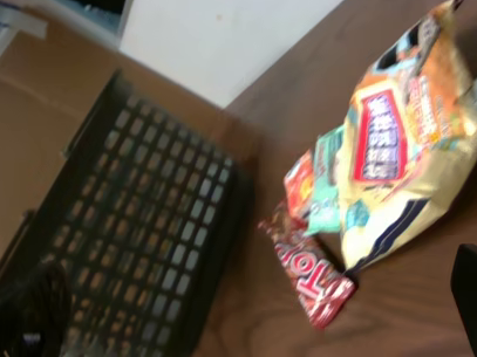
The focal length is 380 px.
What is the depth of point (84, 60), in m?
1.011
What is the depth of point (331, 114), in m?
0.506
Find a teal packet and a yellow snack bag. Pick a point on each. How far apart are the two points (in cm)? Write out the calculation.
Teal packet: at (325, 222), depth ~ 35.7 cm
Yellow snack bag: at (415, 135), depth ~ 29.2 cm
Offset in the image plane ~ 9.9 cm
Depth offset = 35.7 - 29.2 = 6.5 cm
Straight-line distance = sqrt(offset in the image plane**2 + depth offset**2) = sqrt(9.9**2 + 6.5**2) = 11.8 cm
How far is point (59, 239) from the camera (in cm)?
47.5
